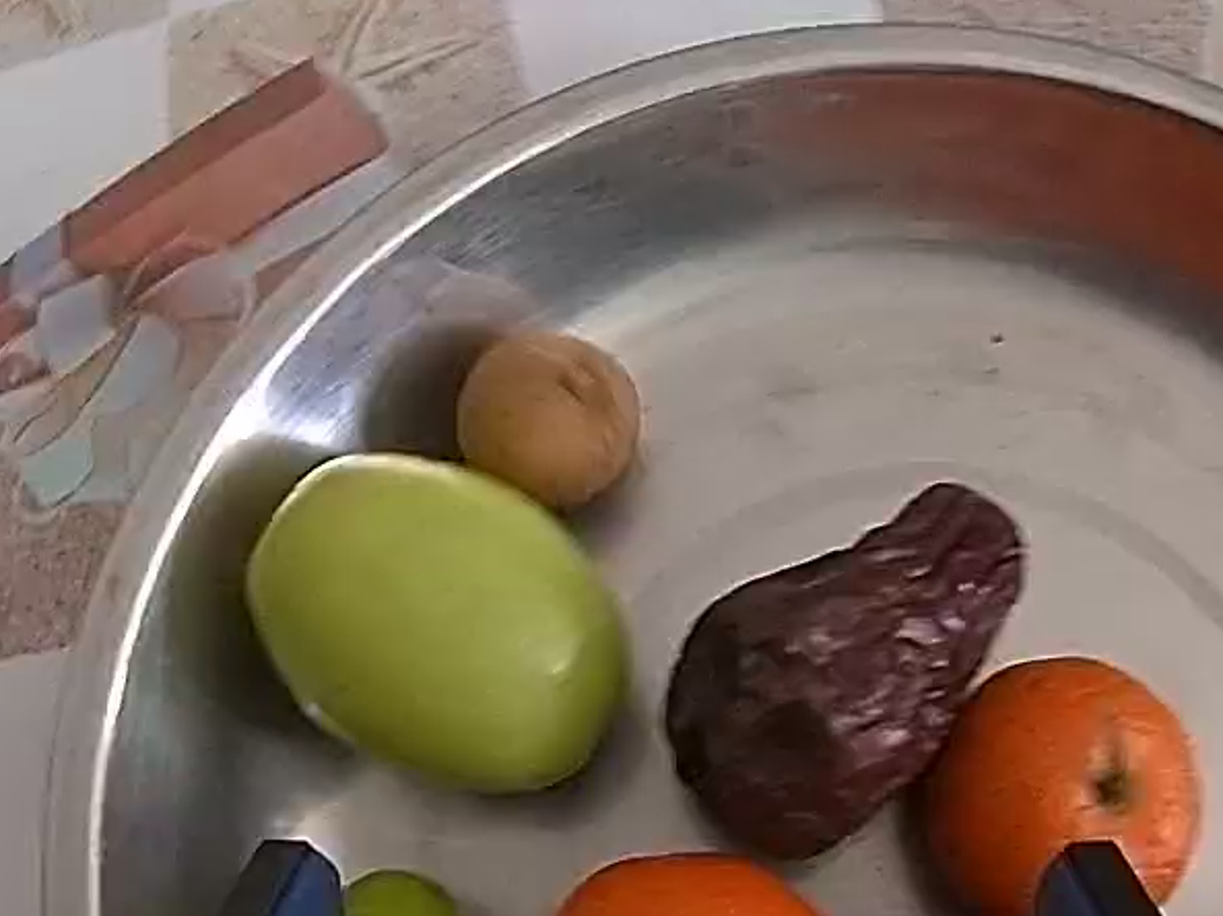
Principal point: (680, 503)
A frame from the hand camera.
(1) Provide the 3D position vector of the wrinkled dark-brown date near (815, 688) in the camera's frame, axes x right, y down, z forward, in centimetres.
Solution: 1.5, 1.6, 13.7
